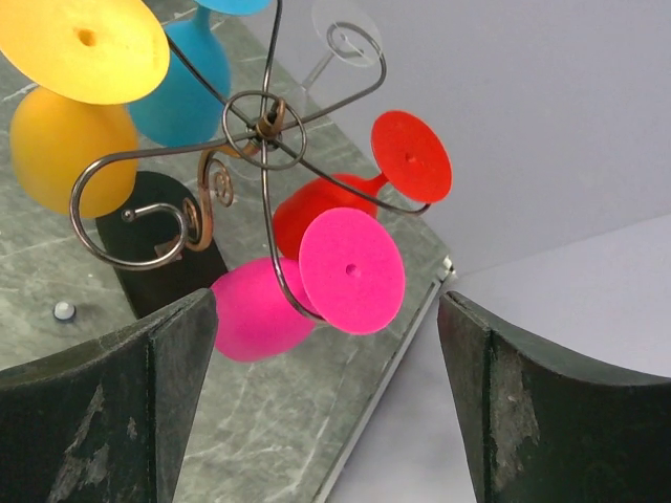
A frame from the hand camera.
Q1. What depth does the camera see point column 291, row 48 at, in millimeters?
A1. roughly 671 millimeters

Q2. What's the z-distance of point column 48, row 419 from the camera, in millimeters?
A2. roughly 62 millimeters

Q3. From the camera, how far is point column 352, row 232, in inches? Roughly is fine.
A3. roughly 10 inches

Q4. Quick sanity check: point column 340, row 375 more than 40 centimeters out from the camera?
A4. yep

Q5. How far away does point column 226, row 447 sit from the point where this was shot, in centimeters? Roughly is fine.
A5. roughly 49 centimeters

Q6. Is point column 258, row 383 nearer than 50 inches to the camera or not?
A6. yep

